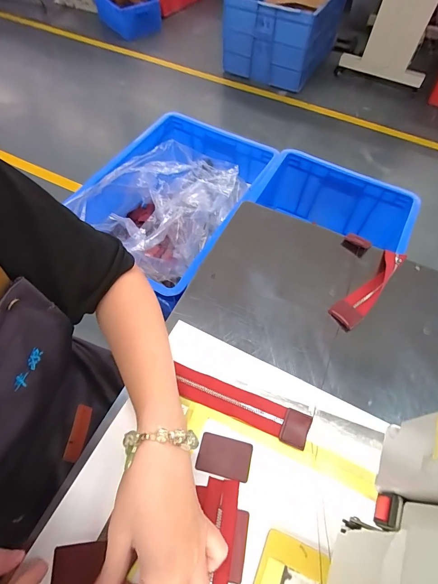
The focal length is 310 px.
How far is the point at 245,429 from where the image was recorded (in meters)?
0.325

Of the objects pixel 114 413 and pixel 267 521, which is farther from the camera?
pixel 114 413

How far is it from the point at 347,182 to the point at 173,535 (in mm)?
862

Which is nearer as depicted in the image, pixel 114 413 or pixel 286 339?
pixel 114 413

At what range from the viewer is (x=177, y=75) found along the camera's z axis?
93.24 inches

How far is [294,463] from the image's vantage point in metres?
0.311

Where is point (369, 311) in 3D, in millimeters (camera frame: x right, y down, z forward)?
(193, 25, 403)

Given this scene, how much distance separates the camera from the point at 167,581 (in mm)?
201

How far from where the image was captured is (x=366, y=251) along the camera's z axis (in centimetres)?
45.4

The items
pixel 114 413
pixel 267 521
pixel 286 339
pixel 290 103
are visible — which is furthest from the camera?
pixel 290 103

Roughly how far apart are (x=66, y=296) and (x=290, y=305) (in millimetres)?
259

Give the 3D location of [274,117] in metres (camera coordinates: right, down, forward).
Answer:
(0.403, -1.275, 2.293)

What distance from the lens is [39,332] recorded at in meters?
0.280

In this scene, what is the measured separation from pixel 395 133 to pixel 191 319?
237.9cm

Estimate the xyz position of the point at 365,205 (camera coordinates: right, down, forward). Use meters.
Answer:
(0.397, -0.235, 0.855)

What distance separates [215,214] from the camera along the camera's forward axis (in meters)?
0.782

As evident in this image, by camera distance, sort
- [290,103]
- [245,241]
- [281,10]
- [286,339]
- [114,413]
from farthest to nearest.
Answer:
[290,103] > [281,10] > [245,241] > [286,339] > [114,413]

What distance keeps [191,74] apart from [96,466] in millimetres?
2702

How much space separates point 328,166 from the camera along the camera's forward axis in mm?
836

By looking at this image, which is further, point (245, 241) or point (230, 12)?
point (230, 12)

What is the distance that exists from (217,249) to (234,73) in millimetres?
2476

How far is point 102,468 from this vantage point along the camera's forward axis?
31.5cm

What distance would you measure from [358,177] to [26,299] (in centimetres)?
82.2
